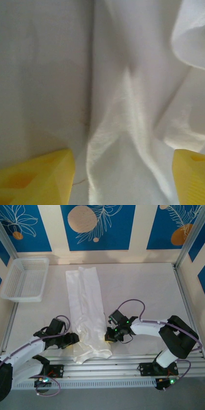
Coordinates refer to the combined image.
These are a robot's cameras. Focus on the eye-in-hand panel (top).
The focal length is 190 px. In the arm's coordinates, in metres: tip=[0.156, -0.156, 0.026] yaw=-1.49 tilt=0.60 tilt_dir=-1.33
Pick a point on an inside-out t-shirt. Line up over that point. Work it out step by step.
Inside-out t-shirt: at (134, 44)
Going straight down, the gripper lands at: (112, 148)
Error right in the image ≈ 0.012 m
Error up in the image ≈ 0.053 m
Image right, in the arm's axes = (cos(yaw), sin(yaw)) = (cos(-1.49), sin(-1.49)) = (0.081, -0.997)
Image up, in the arm's axes = (-sin(yaw), cos(yaw)) = (0.997, 0.081)
Move = error right × image right + error up × image up = 0.012 × (0.081, -0.997) + 0.053 × (0.997, 0.081) = (0.054, -0.008) m
Goal = tip + move = (0.156, -0.156) + (0.054, -0.008) = (0.210, -0.164) m
Length of the move = √(0.054² + (-0.008)²) = 0.055 m
Already lined up (within 0.02 m)? 0.055 ≥ 0.02, so no
